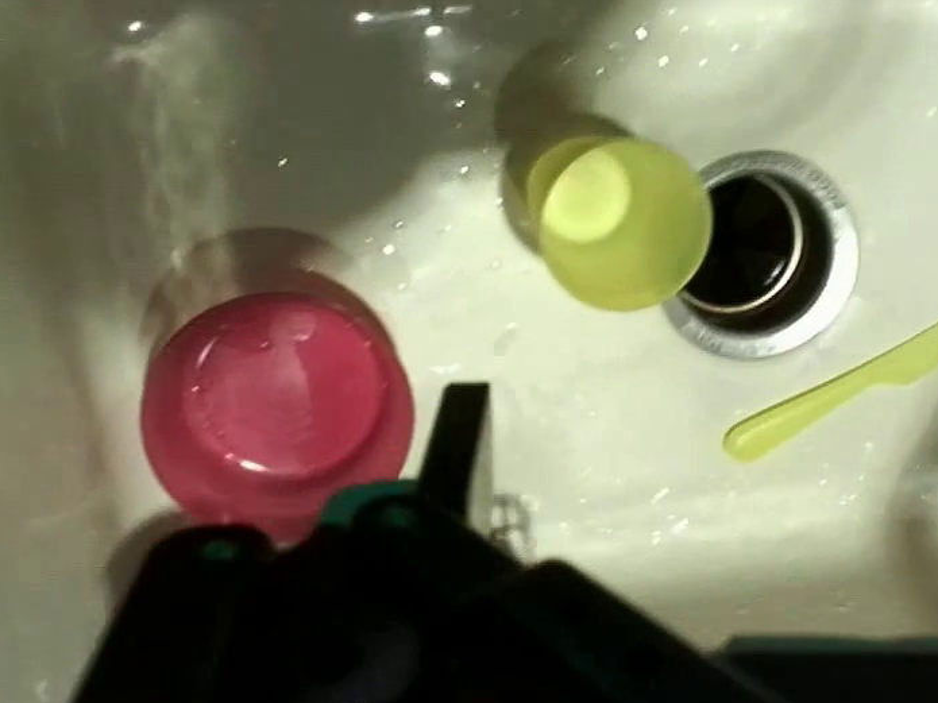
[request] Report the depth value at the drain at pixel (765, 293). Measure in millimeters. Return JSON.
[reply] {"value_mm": 531}
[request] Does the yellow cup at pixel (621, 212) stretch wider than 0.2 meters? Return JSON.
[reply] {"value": false}
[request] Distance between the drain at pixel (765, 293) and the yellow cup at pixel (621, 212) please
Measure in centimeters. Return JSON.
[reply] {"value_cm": 14.3}
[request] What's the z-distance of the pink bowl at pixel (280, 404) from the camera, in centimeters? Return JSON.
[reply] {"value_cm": 46.4}
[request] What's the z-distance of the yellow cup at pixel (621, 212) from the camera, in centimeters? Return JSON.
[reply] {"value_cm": 41.9}
